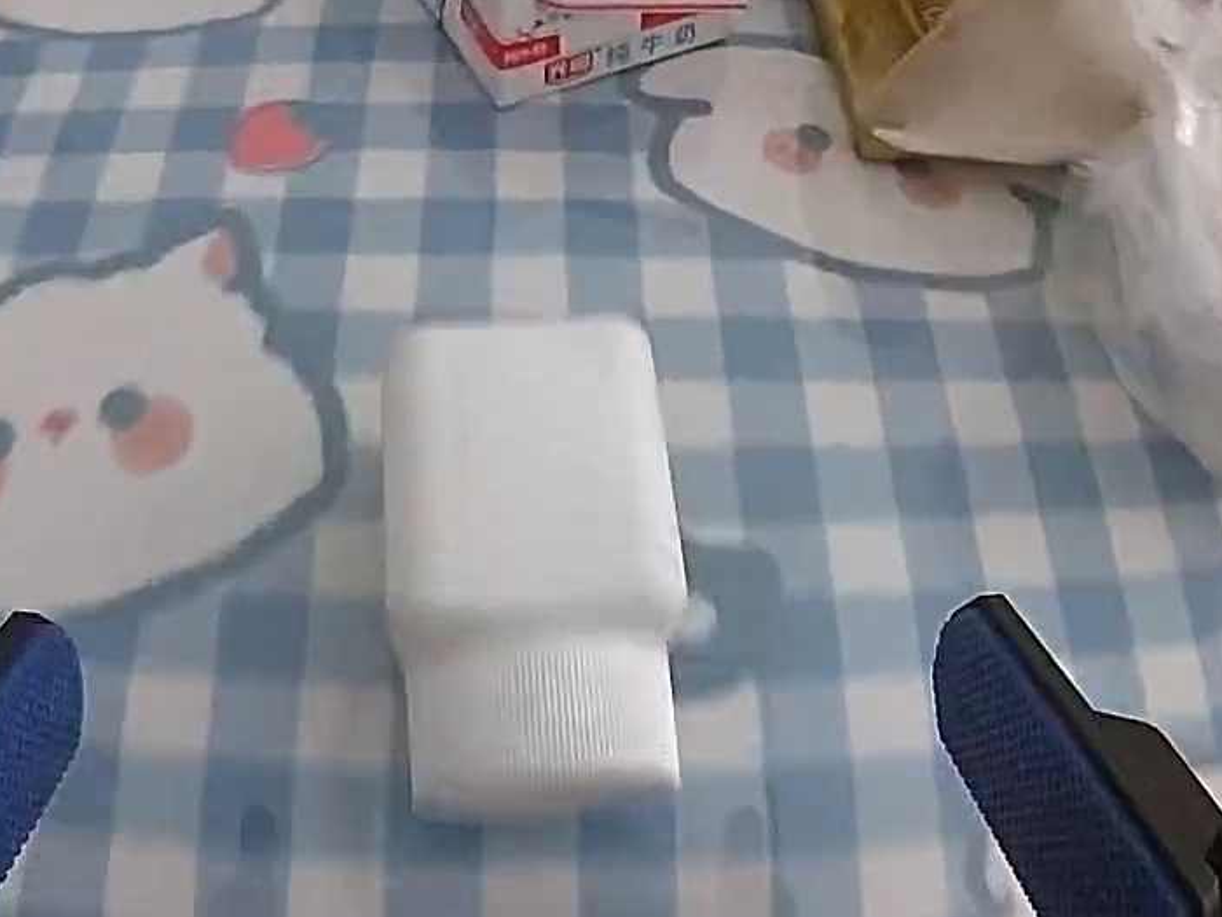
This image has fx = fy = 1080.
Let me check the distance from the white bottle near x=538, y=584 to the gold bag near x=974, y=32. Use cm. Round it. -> 15 cm
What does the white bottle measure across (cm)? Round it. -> 4 cm
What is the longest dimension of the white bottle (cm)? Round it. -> 7 cm
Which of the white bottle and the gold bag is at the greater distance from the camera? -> the gold bag
